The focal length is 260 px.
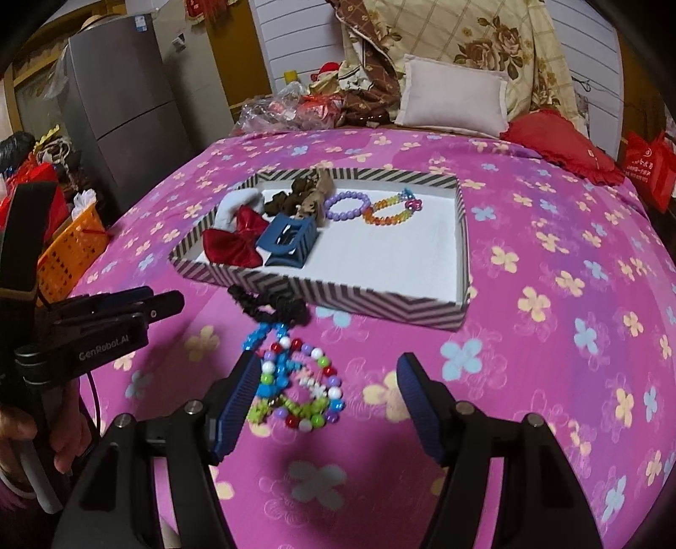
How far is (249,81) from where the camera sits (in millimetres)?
1032

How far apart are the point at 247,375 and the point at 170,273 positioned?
30.2 cm

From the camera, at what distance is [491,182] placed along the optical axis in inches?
13.79

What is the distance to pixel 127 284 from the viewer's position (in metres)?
0.335

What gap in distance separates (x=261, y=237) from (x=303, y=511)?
0.255 meters

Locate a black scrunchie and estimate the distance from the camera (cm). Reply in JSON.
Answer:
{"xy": [270, 305], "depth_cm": 24.1}

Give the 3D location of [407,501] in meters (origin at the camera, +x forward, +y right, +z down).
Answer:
(0.116, 0.051, 0.133)

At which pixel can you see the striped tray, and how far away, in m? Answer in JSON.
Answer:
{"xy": [380, 302], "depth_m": 0.195}

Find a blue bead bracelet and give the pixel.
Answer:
[264, 333]

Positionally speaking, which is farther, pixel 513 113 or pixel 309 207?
pixel 513 113

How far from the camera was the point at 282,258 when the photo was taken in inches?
10.65

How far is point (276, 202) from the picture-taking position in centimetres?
35.2

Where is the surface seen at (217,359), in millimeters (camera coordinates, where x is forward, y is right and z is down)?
(216, -100, 64)

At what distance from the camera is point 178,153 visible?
117.8 centimetres

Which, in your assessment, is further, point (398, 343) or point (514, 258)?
point (514, 258)

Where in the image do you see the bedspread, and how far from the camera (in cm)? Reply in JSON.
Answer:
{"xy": [527, 236], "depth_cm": 25.0}

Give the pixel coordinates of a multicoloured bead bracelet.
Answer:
[302,387]

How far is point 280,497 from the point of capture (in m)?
0.129

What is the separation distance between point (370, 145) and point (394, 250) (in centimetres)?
39.7

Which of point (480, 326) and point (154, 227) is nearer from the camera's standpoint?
point (480, 326)

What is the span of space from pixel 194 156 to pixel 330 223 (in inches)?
57.16

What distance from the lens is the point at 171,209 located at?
49.6cm
